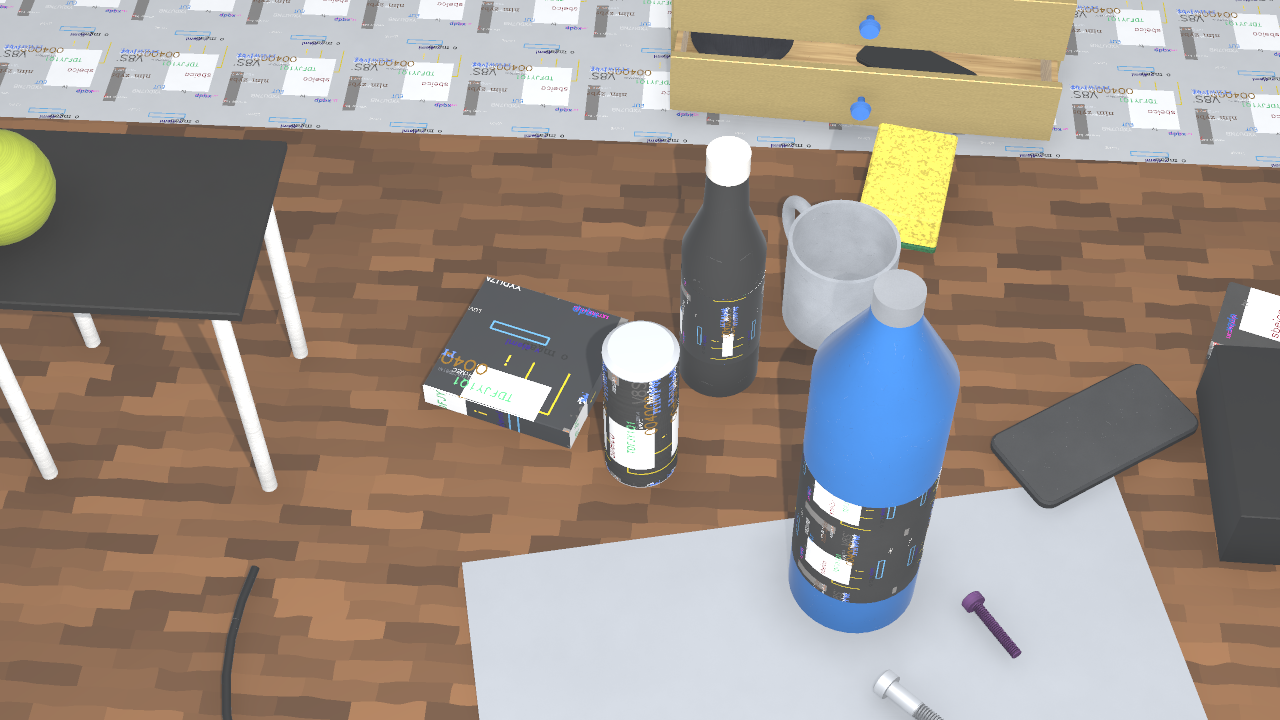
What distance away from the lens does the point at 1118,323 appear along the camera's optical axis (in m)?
1.40

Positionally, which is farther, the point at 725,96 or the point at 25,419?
the point at 725,96

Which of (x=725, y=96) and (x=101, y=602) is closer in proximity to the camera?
(x=101, y=602)

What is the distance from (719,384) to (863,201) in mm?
204

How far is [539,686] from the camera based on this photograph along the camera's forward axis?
1.20 metres

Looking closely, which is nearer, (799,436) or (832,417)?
(832,417)

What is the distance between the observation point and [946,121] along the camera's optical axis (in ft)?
7.83

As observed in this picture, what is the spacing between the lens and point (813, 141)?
2408mm

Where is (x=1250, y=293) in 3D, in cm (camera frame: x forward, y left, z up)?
(141.4, -48.1, 5.2)

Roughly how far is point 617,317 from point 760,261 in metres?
0.16

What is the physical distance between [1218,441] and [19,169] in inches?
32.92

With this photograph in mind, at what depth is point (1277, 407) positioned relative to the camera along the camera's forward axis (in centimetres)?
127.4

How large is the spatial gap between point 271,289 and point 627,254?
28.4 cm

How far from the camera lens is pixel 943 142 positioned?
1.47 m

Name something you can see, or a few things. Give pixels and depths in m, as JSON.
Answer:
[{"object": "sponge", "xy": [911, 182], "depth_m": 1.438}, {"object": "card", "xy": [1247, 319], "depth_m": 1.398}]

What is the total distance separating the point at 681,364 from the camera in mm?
1357

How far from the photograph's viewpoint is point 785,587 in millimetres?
1249

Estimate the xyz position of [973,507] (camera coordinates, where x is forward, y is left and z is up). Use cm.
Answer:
(129.0, -23.9, -10.6)
